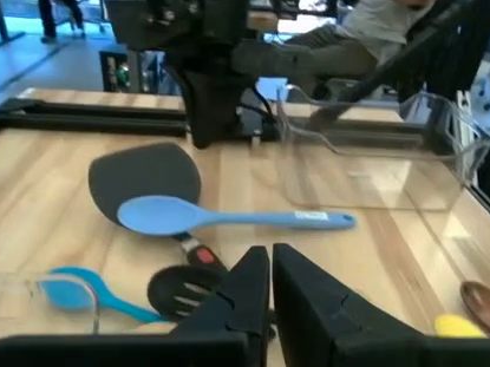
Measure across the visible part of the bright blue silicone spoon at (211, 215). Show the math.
True size ≈ 27.5 cm
Edge pixels: (118, 215), (352, 215)
Apparent size = 352 − 118 = 234 px
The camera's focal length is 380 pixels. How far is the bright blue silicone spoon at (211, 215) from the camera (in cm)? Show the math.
Depth = focal length × true size / apparent size = 380 × 27.5 / 234 = 44.7 cm
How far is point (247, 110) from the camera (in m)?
0.65
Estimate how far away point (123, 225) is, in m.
0.41
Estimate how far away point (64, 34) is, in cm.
399.0
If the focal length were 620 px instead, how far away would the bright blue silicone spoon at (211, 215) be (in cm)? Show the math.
Depth = focal length × true size / apparent size = 620 × 27.5 / 234 = 72.9 cm
